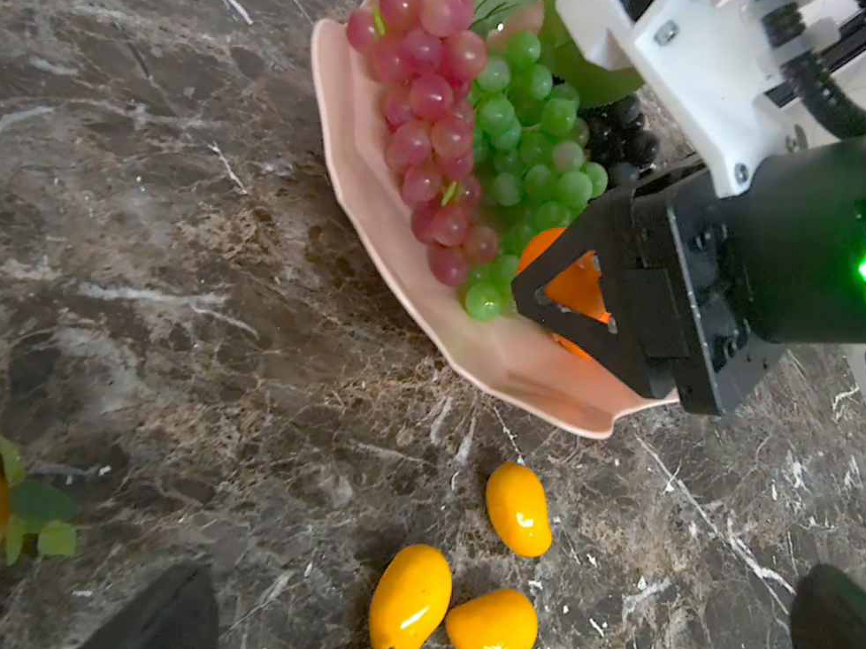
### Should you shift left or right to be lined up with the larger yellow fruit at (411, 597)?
I'd say left.

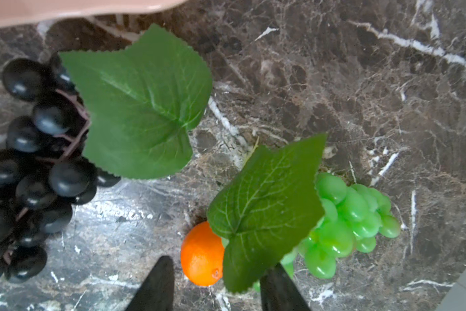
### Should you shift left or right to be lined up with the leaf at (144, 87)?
I'd say left.

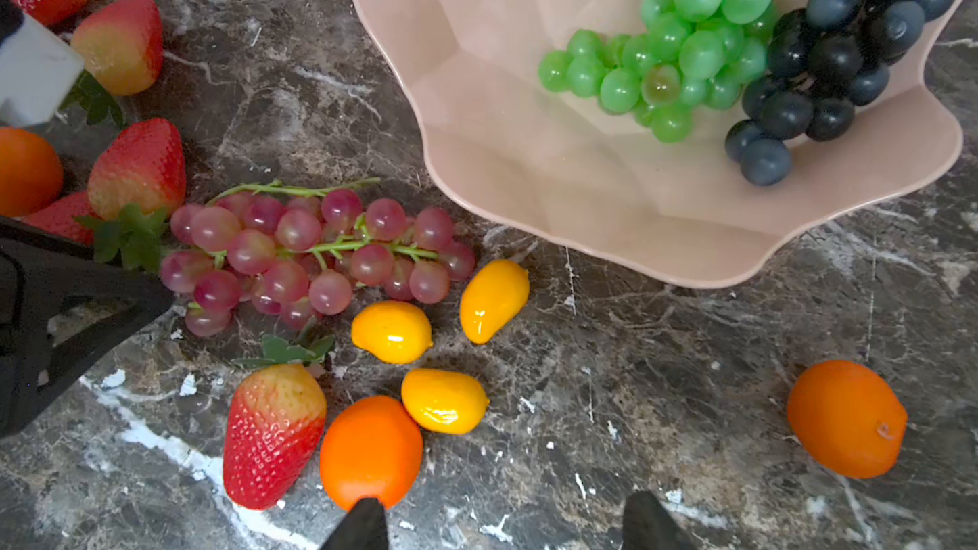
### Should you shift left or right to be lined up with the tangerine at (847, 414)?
I'd say right.

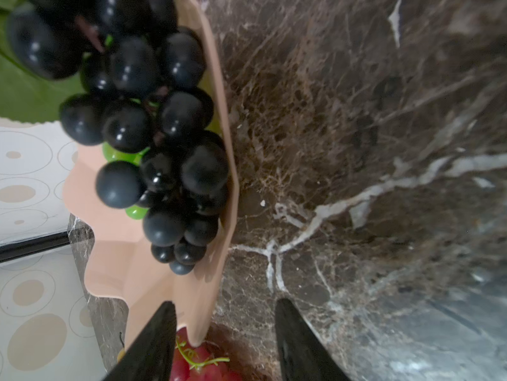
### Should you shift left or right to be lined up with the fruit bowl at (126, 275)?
I'd say left.

